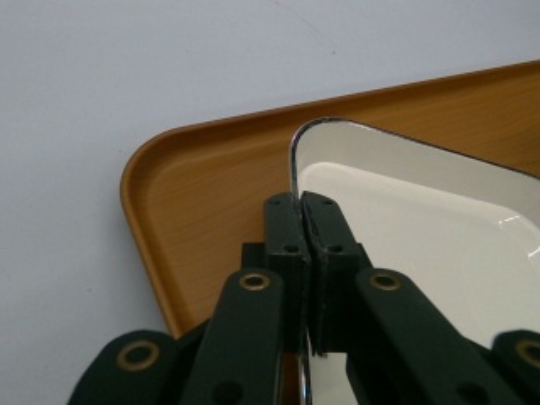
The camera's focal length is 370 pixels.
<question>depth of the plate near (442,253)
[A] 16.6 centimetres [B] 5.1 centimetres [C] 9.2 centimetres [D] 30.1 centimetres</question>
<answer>[A] 16.6 centimetres</answer>
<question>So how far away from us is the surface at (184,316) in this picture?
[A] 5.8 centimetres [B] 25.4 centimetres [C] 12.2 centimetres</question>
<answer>[C] 12.2 centimetres</answer>
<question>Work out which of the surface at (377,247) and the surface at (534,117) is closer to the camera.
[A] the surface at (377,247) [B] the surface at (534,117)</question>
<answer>[A] the surface at (377,247)</answer>
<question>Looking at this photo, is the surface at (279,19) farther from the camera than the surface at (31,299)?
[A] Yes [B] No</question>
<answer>[A] Yes</answer>
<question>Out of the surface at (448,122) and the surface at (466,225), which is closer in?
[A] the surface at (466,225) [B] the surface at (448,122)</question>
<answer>[A] the surface at (466,225)</answer>
